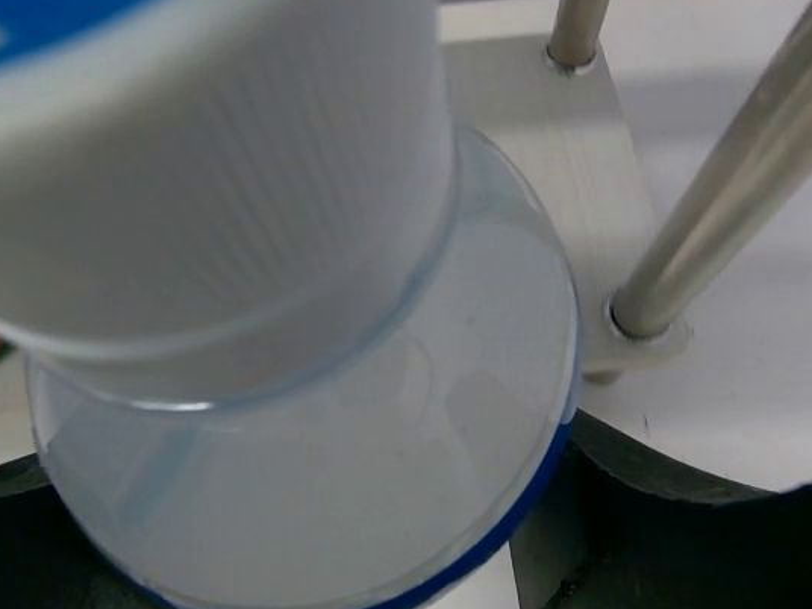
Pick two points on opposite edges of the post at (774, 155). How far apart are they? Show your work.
Real span: about 2.4 cm
Edges: (729, 125), (808, 178)
Span in the image = sqrt((808 - 729)^2 + (178 - 125)^2) = 95 px
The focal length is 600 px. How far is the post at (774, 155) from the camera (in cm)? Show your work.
Distance from the camera = focal length * real span / span in the image = 600 * 2.4 / 95 = 15.2 cm
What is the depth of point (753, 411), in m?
0.31
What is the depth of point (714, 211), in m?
0.17
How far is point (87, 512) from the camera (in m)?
0.07
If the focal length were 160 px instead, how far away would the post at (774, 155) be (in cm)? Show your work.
Distance from the camera = focal length * real span / span in the image = 160 * 2.4 / 95 = 4.0 cm
